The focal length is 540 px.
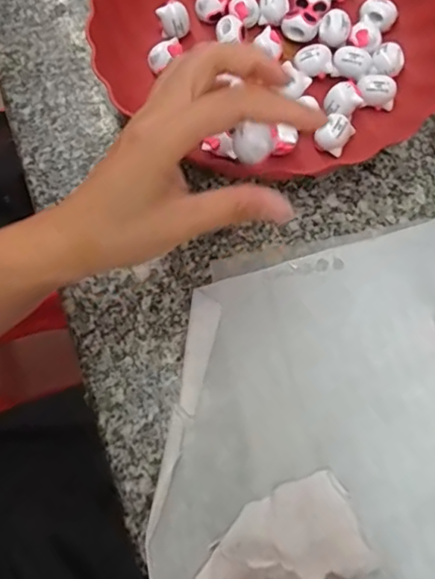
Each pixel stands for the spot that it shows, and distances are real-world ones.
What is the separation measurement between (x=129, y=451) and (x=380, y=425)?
138mm

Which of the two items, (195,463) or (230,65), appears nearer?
(230,65)

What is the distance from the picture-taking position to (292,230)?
1.124 ft

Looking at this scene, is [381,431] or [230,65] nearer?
[230,65]

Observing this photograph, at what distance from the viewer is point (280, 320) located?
0.319 m

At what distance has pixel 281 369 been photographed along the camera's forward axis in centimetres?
31.2

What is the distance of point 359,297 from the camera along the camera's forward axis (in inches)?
12.73

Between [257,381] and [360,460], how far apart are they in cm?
6.7

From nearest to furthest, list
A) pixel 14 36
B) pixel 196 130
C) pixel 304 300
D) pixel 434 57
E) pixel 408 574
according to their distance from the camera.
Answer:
pixel 196 130
pixel 408 574
pixel 304 300
pixel 434 57
pixel 14 36

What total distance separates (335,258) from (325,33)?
172mm

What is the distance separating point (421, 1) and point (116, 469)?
1.218ft

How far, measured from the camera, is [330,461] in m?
0.294

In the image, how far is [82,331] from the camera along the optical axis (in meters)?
0.326

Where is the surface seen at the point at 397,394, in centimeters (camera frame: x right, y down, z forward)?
(10.0, 5.8, 30.6)

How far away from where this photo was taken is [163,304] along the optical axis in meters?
0.329

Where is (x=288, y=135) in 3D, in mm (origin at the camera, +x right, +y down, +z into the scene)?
(45, -98, 336)

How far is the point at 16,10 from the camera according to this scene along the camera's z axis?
41.5cm

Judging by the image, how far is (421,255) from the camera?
0.329 m

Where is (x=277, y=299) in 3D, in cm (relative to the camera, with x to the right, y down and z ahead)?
(3.6, 0.5, 32.1)

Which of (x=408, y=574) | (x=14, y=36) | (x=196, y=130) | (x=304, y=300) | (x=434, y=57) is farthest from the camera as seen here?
(x=14, y=36)

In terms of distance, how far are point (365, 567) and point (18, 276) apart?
217 mm

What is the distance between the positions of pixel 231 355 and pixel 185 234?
10.1cm
